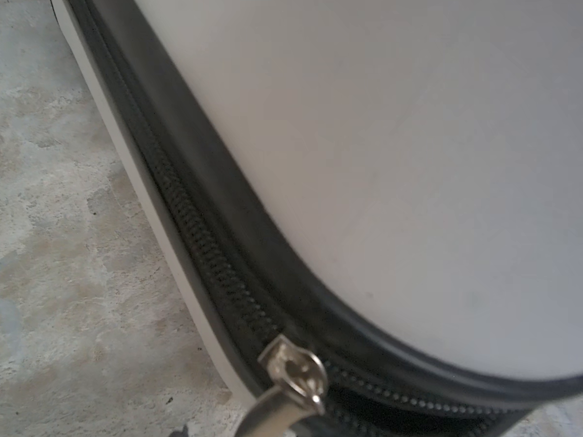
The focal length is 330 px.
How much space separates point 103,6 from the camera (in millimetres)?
98

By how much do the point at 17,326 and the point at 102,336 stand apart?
4.5 centimetres

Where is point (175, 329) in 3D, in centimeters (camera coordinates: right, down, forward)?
(-6.5, 5.7, 16.8)

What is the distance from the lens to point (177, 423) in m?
0.143

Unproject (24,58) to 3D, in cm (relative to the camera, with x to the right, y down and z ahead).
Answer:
(-22.7, -12.7, 26.2)

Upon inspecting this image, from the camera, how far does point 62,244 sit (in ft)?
0.589

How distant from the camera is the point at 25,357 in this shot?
0.140 m

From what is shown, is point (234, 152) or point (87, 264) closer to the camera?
point (234, 152)

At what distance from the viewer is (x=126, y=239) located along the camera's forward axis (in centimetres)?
19.2

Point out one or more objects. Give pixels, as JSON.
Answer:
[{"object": "zip", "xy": [420, 419]}]

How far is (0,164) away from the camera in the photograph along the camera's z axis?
200 millimetres

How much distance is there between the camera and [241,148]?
0.222ft

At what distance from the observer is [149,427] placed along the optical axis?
0.138 m

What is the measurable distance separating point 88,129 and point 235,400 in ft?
0.692

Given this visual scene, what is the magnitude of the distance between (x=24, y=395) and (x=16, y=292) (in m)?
0.054

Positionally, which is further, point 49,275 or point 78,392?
point 49,275

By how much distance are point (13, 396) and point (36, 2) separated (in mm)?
345
